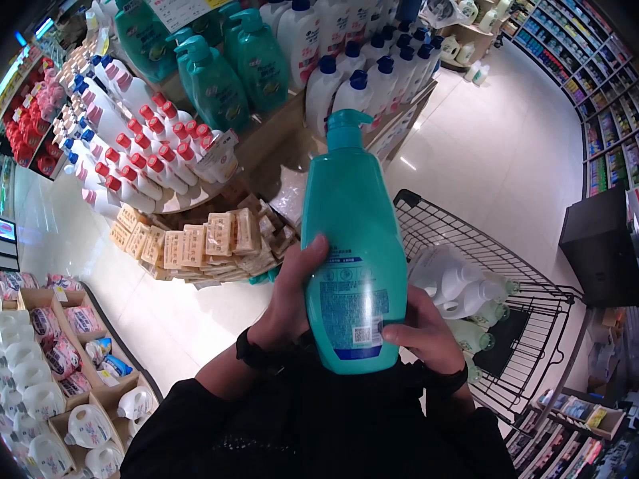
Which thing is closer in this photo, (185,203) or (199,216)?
(185,203)

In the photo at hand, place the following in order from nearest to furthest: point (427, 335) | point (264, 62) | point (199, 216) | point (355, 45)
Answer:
point (427, 335) → point (264, 62) → point (355, 45) → point (199, 216)

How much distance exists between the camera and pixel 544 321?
54.7 cm

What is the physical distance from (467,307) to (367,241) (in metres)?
0.622

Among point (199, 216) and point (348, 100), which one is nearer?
point (348, 100)

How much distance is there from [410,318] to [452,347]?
0.205 ft

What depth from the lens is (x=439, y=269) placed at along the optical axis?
0.677m

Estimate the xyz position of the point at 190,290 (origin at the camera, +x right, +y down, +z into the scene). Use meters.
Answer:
(-0.802, 0.308, 1.355)

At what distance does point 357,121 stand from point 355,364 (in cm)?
24.4

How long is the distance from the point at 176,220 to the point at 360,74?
61.0cm

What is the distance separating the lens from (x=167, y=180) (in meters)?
0.400

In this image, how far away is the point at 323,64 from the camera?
1.498 ft

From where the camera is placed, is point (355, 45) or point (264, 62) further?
point (355, 45)

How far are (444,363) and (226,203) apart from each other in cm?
67.2

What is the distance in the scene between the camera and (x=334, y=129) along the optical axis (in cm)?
22.0

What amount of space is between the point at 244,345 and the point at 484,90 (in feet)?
9.807

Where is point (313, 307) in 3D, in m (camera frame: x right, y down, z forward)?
(-0.005, 0.063, 0.225)

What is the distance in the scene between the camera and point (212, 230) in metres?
0.468

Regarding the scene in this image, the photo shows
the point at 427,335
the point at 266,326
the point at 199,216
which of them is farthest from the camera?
the point at 199,216

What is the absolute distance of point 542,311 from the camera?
58.3 cm

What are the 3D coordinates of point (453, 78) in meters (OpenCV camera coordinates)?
(1.352, -1.665, 1.831)

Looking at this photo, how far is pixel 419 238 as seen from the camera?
2.944 ft

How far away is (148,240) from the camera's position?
0.492 metres
